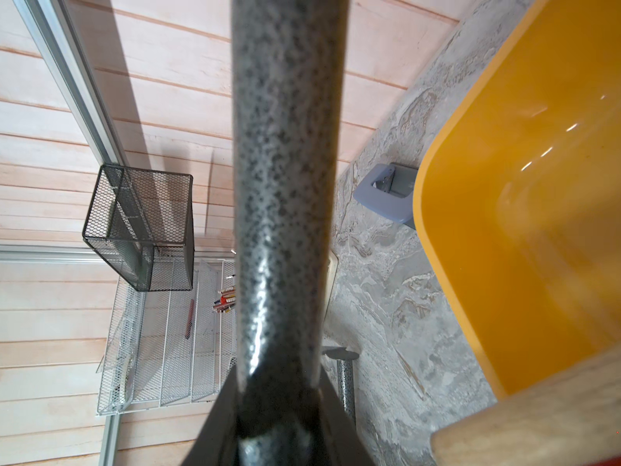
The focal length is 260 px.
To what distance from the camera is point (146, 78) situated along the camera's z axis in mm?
300

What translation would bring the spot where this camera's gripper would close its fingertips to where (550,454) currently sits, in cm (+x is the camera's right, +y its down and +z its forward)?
(9.6, 2.4, 1.1)

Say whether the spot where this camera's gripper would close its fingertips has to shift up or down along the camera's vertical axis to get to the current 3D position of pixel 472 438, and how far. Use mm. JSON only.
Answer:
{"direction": "down", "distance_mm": 33}

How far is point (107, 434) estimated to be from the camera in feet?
1.89

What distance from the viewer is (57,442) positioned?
0.55 meters

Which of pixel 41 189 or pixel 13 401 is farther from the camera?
pixel 13 401

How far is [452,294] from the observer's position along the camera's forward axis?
17.5 centimetres

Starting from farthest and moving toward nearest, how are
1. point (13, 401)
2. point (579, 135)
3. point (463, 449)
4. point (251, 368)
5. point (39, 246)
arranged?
point (39, 246)
point (13, 401)
point (579, 135)
point (463, 449)
point (251, 368)

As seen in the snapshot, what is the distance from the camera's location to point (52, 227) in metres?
0.57

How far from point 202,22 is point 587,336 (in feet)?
1.27

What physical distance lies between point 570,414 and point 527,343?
7.0 cm

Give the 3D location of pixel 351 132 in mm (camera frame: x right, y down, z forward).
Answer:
(60, -150, 423)

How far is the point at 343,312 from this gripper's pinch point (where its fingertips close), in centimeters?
37.2

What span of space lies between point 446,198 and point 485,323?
8.1 centimetres

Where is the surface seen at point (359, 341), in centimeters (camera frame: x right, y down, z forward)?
(7.0, 15.2, 40.7)

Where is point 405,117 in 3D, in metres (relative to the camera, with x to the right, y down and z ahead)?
(0.111, -0.131, 0.330)

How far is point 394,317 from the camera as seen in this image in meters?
0.34

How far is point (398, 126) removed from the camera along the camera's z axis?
0.34 meters

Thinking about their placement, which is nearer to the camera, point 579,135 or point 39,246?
point 579,135

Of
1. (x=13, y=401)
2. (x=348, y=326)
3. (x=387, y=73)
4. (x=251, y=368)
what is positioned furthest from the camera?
(x=13, y=401)

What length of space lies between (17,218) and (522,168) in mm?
882

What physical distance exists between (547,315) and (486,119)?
0.12 meters

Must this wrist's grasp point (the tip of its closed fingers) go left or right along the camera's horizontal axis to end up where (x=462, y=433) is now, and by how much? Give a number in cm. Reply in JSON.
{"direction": "right", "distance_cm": 7.9}

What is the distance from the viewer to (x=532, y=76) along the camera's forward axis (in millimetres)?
161

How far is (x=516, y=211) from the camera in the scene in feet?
0.66

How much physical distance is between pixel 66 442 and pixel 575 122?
98.5cm

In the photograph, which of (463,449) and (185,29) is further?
(185,29)
